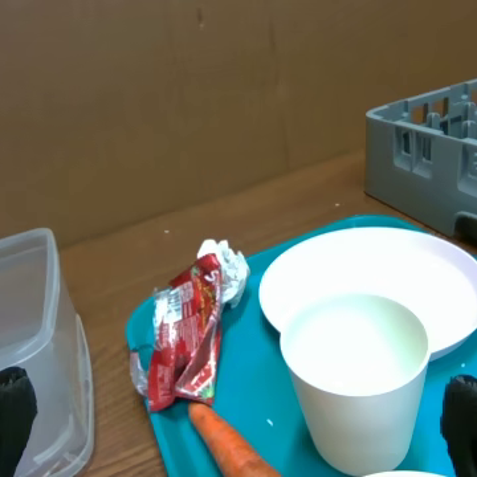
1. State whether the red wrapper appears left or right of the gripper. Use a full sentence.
The side of the gripper that the red wrapper is on is the left.
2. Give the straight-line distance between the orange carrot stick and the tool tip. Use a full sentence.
From the end effector fingertips to the orange carrot stick it is 18.4 centimeters.
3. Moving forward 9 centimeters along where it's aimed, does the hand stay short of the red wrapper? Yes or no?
yes
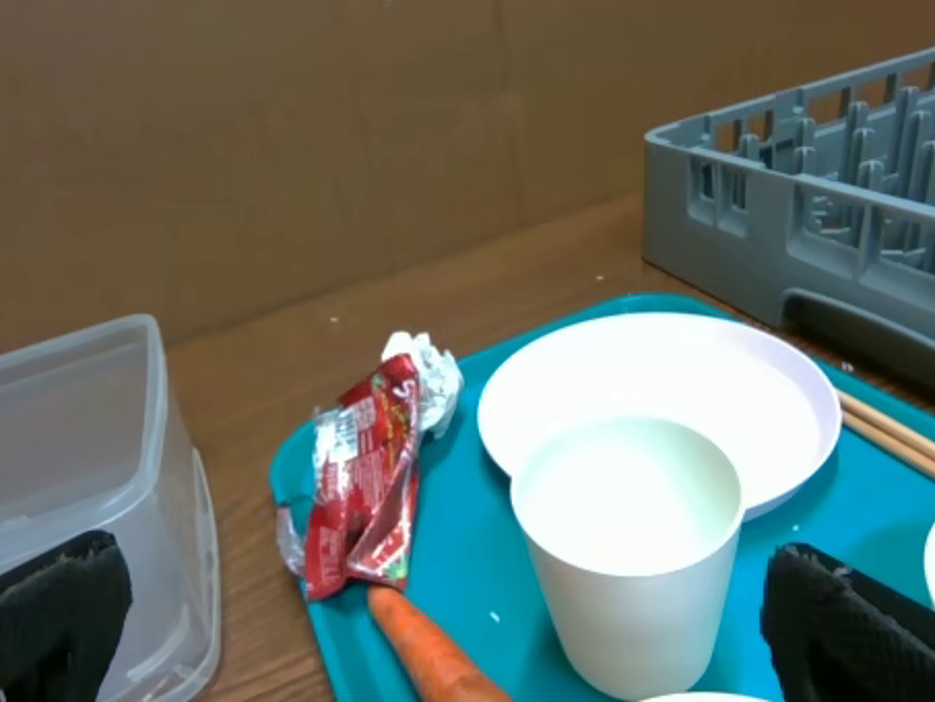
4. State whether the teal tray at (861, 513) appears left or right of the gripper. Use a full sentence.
The side of the gripper that the teal tray is on is the right.
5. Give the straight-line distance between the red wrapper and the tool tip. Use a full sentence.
From the end effector fingertips to the red wrapper it is 27.7 centimeters.
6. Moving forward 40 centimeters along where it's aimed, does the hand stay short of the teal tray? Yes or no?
no
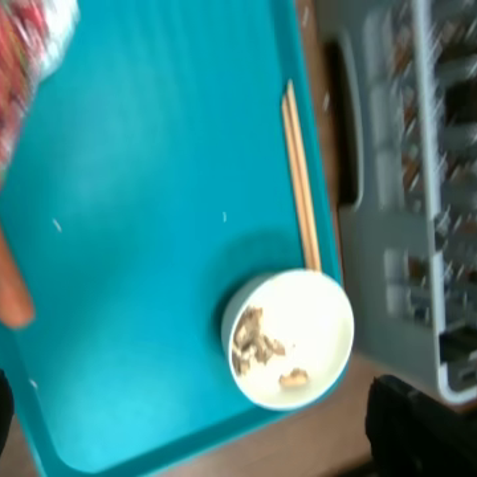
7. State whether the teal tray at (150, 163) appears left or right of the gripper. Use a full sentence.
The side of the gripper that the teal tray is on is the left.
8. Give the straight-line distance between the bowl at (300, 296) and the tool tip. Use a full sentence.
From the end effector fingertips to the bowl at (300, 296) it is 31.3 centimeters.
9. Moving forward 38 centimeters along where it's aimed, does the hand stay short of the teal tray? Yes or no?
no
